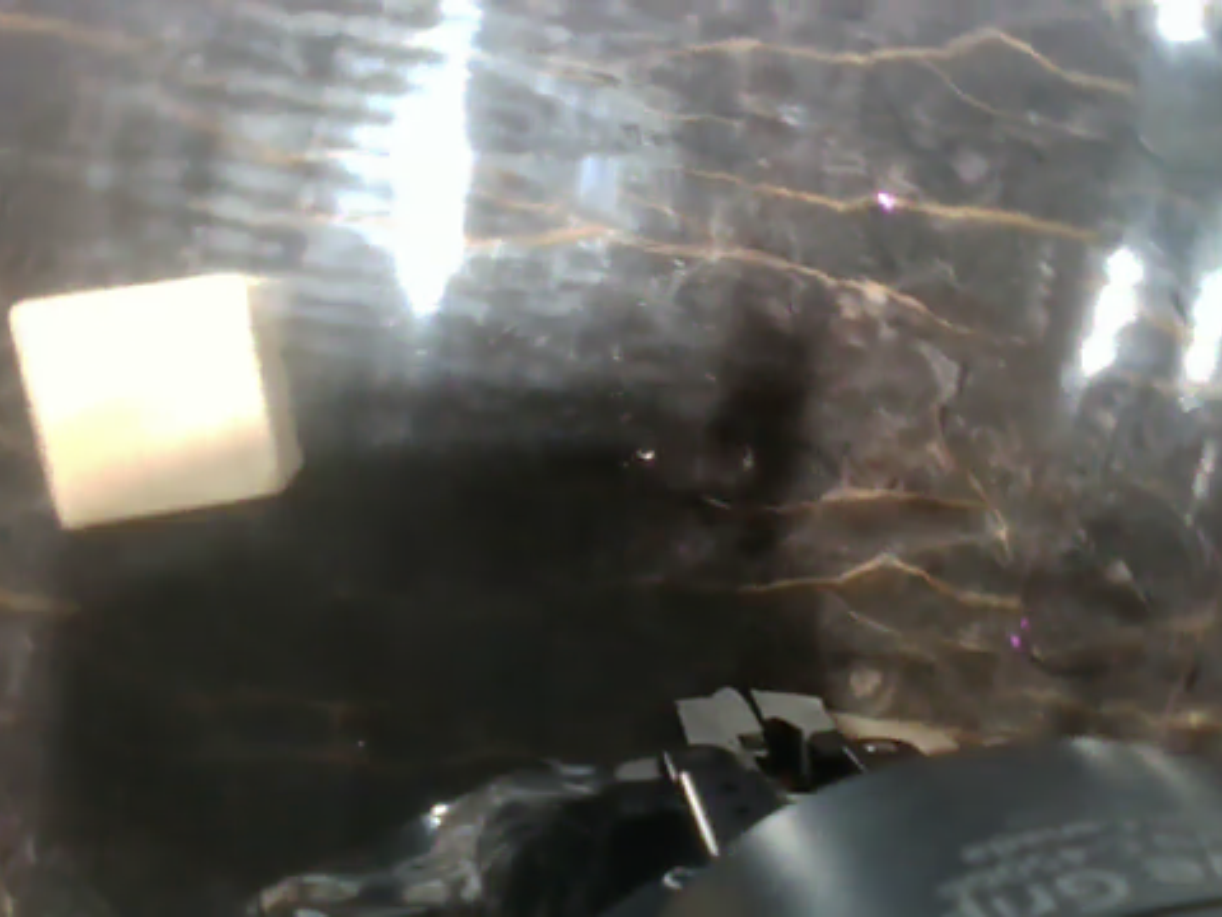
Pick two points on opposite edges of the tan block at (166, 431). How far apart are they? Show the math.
Physical span ≈ 5.0 cm
Opposite edges: (144, 287), (179, 511)
Span in pixels = √((179 - 144)² + (511 - 287)²) = 227 px
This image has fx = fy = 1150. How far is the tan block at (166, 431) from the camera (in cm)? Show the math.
Distance = focal length · physical span / span in pixels = 1150 · 5.0 / 227 = 25.3 cm
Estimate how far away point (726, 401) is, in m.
0.320
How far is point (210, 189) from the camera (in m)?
0.295
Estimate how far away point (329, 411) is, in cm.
30.7
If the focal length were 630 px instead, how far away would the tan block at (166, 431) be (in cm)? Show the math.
Distance = focal length · physical span / span in pixels = 630 · 5.0 / 227 = 13.9 cm
